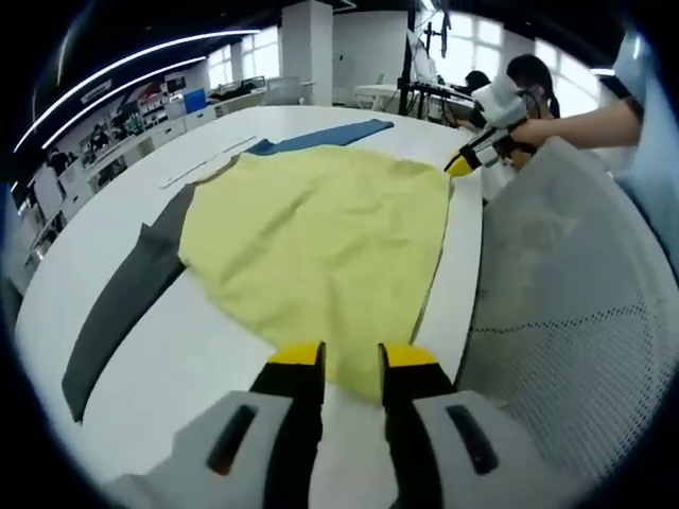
From where the camera is, is the surface at (168,175) the more distant one compared to the surface at (419,310)?
yes
Length of the straight line joining the surface at (176,266) and the surface at (311,354)? Give it in inches.
8.3
What's the depth of the surface at (451,221) in this frame? Give it in inches.
10.4
From where this photo was taken, how far away is the surface at (388,292)? Give it in inches.
7.5
So how far away from us is the surface at (176,266) in this picture? Give it in inches.
7.9
The surface at (311,354) or the surface at (261,277), which one's closer?
surface at (311,354)
distance the surface at (451,221) and the surface at (388,292)
Give it in inches.
5.6
